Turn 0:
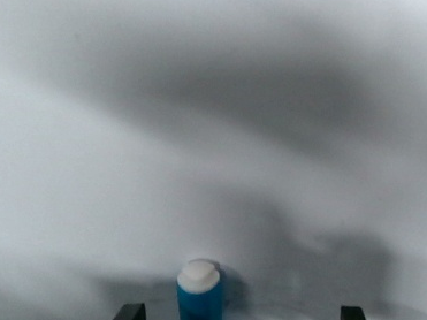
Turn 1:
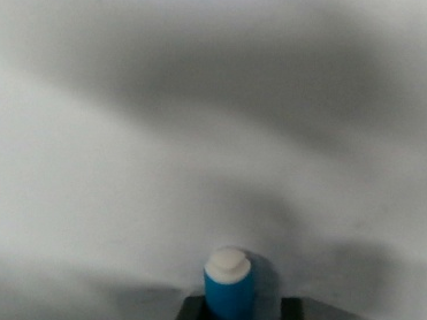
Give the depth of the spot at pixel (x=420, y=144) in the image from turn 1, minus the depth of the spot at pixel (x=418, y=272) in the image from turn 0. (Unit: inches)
-1.0 inches.
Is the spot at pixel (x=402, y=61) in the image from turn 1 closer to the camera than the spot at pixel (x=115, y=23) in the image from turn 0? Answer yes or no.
Yes.
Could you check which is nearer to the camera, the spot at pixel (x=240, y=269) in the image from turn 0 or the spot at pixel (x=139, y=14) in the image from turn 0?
The spot at pixel (x=139, y=14) in the image from turn 0.
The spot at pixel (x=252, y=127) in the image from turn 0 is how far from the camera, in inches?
About 5.9 inches.
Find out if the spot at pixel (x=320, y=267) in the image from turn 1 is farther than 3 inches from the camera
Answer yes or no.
Yes.
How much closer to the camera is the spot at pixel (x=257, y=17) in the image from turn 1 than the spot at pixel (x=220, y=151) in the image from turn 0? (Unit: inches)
1.1 inches.
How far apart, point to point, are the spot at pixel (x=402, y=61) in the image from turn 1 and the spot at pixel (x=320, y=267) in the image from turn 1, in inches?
About 2.9 inches.
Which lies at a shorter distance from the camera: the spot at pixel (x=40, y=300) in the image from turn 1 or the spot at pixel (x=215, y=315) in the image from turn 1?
The spot at pixel (x=215, y=315) in the image from turn 1.
